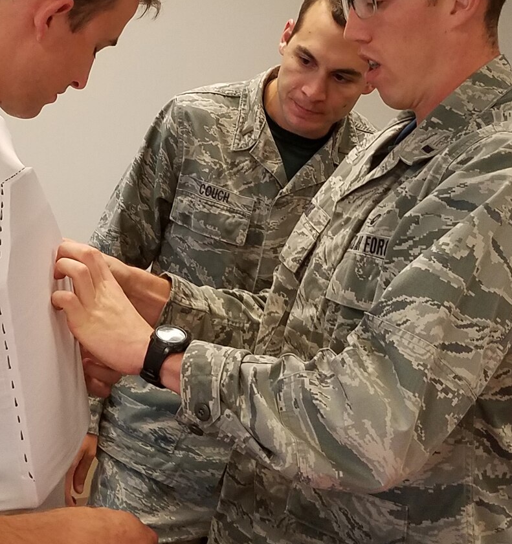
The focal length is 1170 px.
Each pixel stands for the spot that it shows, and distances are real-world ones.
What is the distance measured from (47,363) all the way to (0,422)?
4.3 inches

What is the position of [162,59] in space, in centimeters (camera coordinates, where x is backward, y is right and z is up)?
(-403, -32, 73)

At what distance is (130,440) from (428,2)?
122 centimetres

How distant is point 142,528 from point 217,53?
116 inches

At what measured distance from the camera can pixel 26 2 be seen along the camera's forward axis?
1.35 meters

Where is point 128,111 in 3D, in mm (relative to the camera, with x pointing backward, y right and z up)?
(-4003, -436, 547)

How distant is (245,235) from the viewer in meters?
2.60

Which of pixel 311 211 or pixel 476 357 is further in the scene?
pixel 311 211

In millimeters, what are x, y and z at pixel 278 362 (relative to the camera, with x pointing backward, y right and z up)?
(-1500, 29, -117)

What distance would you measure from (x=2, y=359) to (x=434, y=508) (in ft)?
2.06

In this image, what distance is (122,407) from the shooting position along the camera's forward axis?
99.0 inches

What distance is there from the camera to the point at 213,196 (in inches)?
103

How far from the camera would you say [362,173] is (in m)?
1.79

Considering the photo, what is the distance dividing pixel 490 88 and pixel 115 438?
4.13 feet

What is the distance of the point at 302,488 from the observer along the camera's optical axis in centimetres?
166

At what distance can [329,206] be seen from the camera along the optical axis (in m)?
1.82

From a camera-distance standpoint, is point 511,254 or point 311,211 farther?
point 311,211

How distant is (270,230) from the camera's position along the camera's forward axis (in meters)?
2.61

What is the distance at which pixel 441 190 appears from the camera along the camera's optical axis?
1498 millimetres

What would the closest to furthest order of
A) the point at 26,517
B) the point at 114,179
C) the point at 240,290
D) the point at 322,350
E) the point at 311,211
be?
the point at 26,517 → the point at 322,350 → the point at 311,211 → the point at 240,290 → the point at 114,179

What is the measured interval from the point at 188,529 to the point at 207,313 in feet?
2.08

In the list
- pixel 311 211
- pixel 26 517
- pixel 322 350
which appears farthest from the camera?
pixel 311 211

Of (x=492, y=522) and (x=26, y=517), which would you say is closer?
(x=26, y=517)
